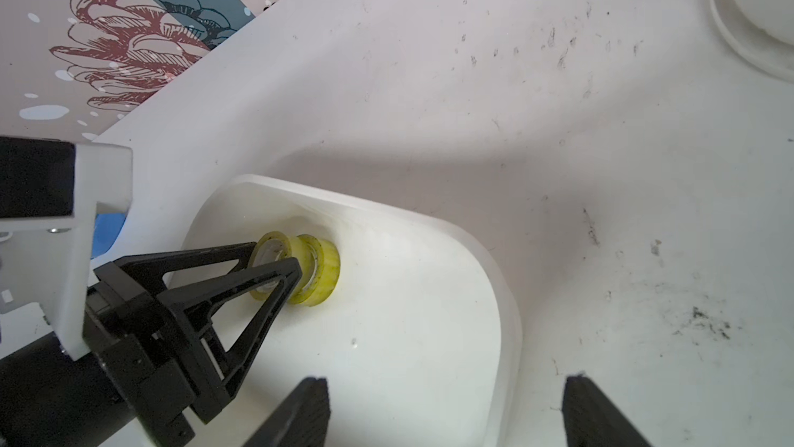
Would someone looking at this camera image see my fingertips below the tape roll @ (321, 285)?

yes

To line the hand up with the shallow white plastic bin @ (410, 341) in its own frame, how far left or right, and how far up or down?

22mm to the left, then 97mm down

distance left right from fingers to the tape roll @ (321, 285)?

88mm to the left

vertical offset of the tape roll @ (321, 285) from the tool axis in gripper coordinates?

85mm down

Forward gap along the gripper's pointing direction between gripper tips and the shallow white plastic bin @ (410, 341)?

104mm

